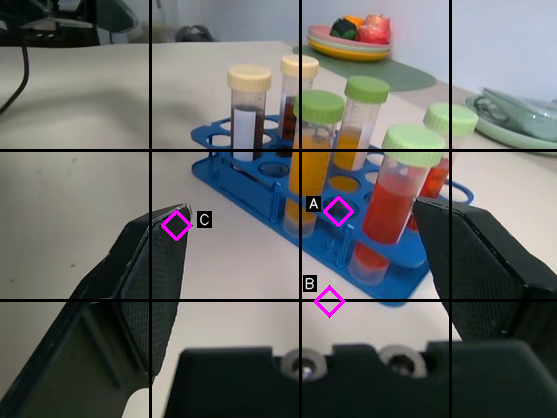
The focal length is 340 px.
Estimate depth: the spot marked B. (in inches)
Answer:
9.7
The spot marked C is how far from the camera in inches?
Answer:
3.6
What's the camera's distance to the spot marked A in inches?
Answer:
10.3
